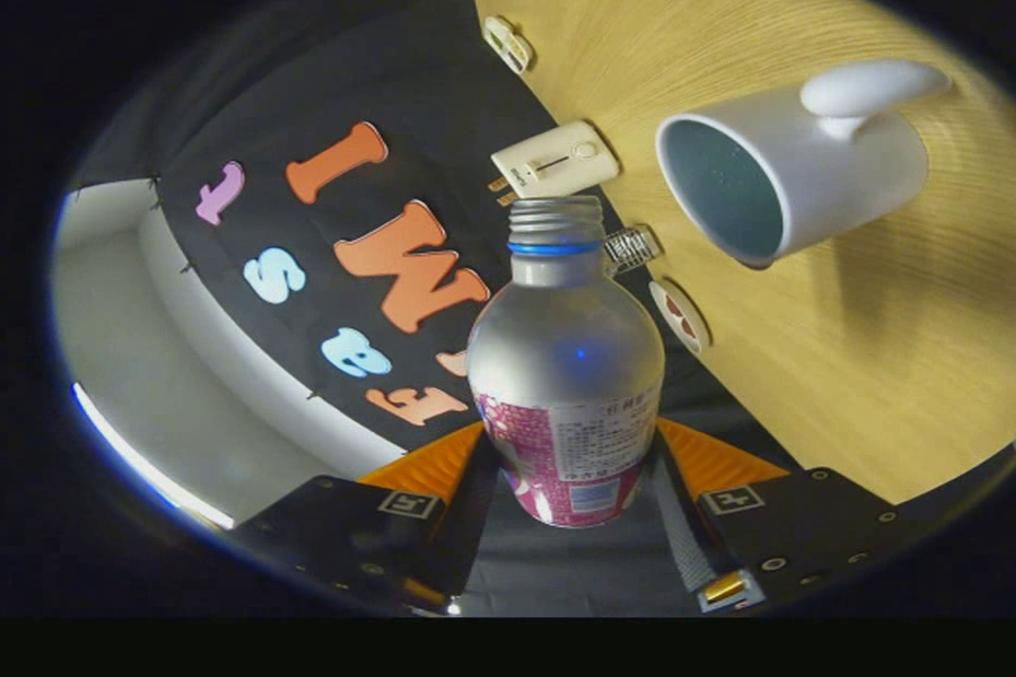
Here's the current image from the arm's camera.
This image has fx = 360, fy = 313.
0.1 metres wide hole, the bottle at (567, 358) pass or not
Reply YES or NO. YES.
